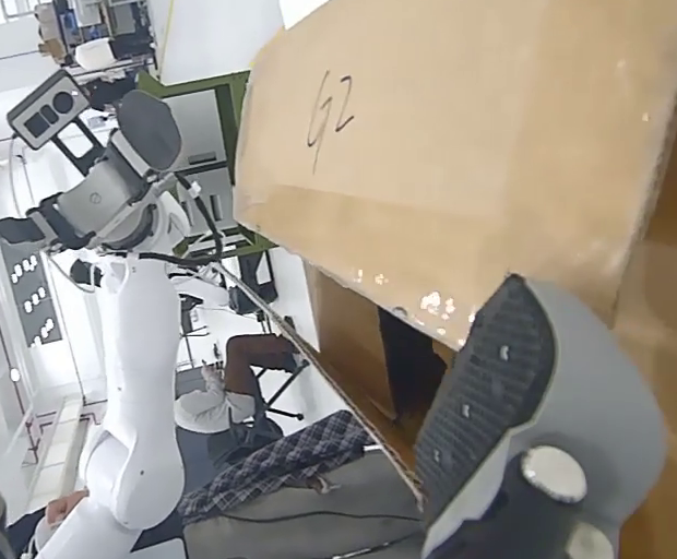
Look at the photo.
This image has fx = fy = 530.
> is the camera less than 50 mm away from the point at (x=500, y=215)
nope
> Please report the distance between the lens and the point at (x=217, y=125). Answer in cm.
187.6 cm
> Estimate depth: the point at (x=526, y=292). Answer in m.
0.096 m
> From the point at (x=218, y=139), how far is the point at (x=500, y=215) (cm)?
192.7 cm
